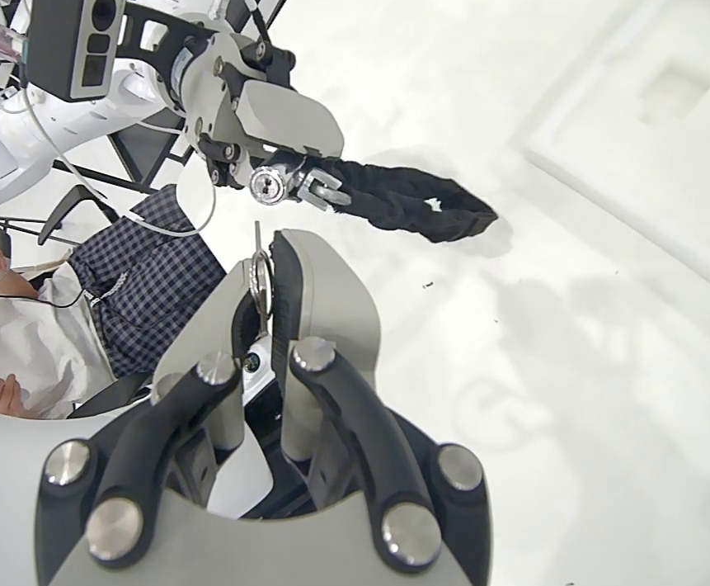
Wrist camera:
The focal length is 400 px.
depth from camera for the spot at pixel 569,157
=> 38.3 centimetres.
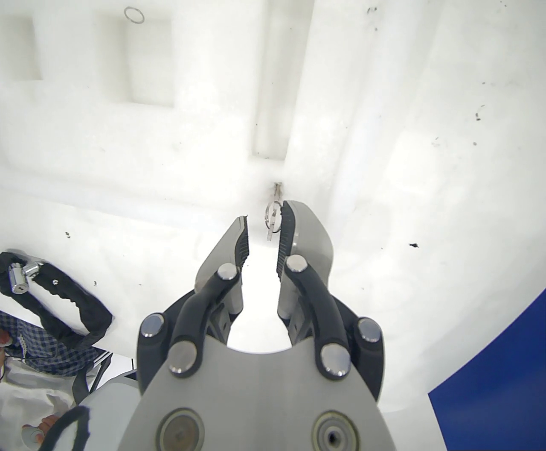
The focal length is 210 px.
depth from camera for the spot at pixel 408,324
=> 23.1 centimetres.
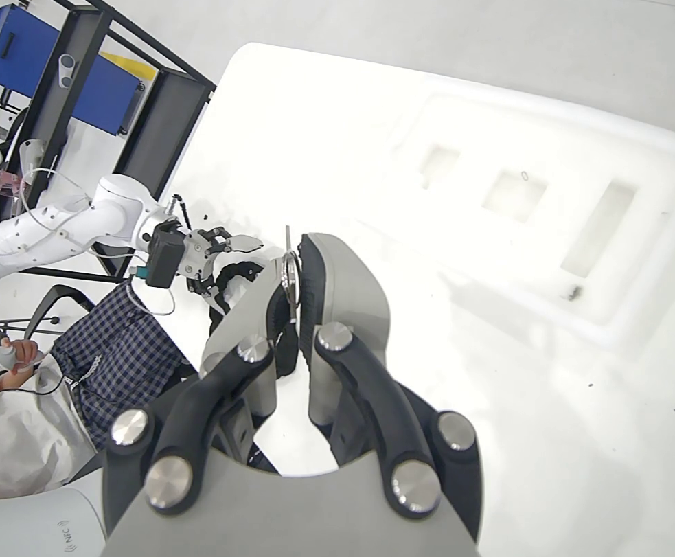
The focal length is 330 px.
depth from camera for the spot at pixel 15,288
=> 250.7 centimetres.
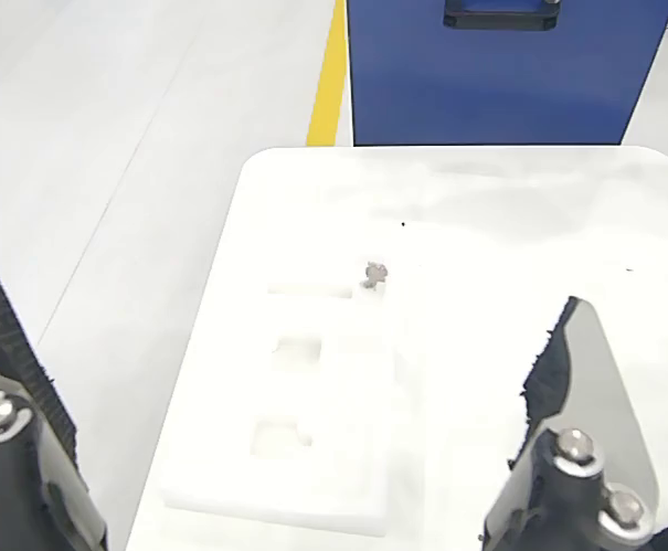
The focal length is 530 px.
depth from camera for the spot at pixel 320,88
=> 196.2 centimetres.
